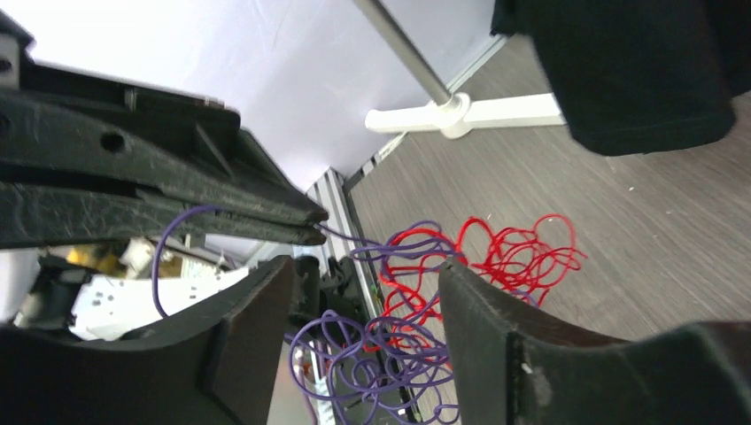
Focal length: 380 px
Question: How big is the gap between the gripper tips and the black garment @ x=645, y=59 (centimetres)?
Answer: 18.3 cm.

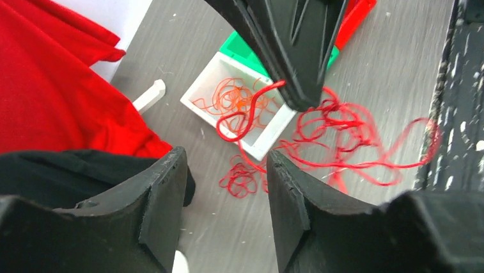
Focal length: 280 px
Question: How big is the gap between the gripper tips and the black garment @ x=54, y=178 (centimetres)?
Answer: 18.7 cm.

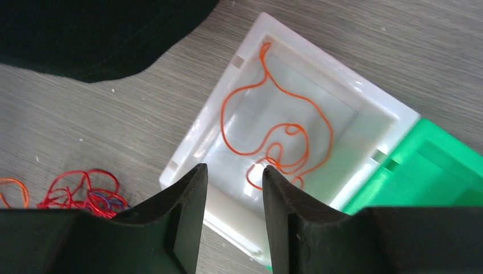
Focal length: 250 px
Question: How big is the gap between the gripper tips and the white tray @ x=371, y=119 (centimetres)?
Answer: 9.9 cm.

